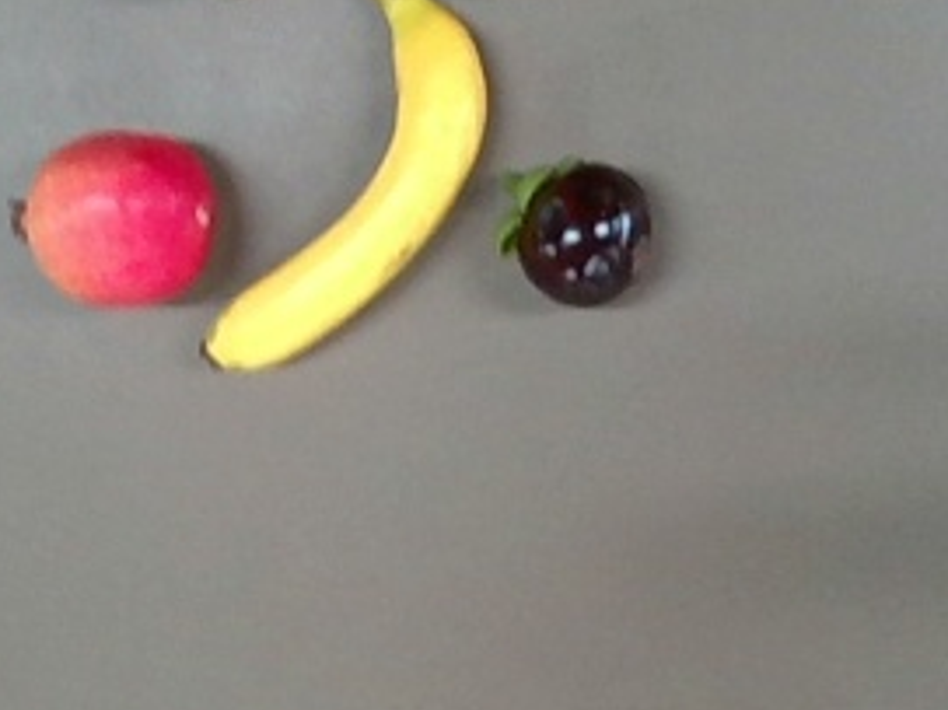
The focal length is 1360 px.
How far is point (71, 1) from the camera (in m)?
0.61
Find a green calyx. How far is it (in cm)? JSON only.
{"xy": [519, 183], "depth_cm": 58.4}
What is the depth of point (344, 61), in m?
0.61
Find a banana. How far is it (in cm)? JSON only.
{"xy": [327, 285], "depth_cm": 58.8}
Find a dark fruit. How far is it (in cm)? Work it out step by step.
Pixel: (575, 232)
Endpoints: (501, 234), (648, 234)
Size in the image = 648 - 501 = 147 px
Physical size ≈ 6.3 cm
Distance from the camera = focal length * physical size / size in the image = 1360 * 6.3 / 147 = 58.3 cm
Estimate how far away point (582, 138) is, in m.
0.61
